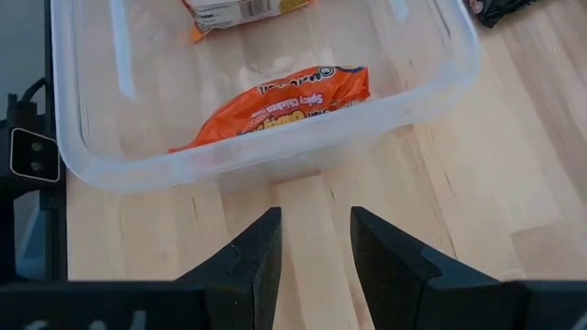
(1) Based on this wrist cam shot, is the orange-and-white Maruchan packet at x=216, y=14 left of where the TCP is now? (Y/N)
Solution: Y
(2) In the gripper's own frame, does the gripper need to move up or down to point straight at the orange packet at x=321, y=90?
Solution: In the gripper frame, the vertical direction toward the orange packet at x=321, y=90 is up.
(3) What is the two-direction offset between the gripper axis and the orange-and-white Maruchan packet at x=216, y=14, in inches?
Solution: Shift 3.3 inches to the left and 3.7 inches up.
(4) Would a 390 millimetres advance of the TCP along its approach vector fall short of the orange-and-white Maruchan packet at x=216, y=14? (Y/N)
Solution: N
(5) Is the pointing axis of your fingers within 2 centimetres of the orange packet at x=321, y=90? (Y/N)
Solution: N
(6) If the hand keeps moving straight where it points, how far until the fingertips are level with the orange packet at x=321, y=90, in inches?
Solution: It's 3.7 inches.
